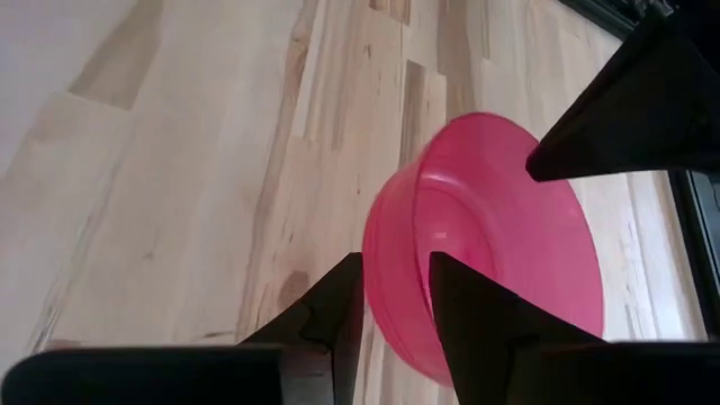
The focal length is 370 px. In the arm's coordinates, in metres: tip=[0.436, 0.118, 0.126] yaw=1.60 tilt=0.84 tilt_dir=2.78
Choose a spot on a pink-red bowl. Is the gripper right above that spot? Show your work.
Pink-red bowl: pixel (461, 206)
Where the gripper would land: (299, 313)
Error right in the image ≈ 0.062 m
Error up in the image ≈ 0.048 m
Image right, in the arm's axes = (cos(yaw), sin(yaw)) = (cos(1.60), sin(1.60)) = (-0.029, 1.000)
Image up, in the arm's axes = (-sin(yaw), cos(yaw)) = (-1.000, -0.029)
Move = error right * image right + error up * image up = 0.062 * (-0.029, 1.000) + 0.048 * (-1.000, -0.029) = (-0.050, 0.061) m
Target = tip + move = (0.436, 0.118) + (-0.050, 0.061) = (0.386, 0.179) m
Length of the move = sqrt((-0.050)^2 + 0.061^2) = 0.079 m
Lined up (within 0.02 m)? 0.079 >= 0.02, so no
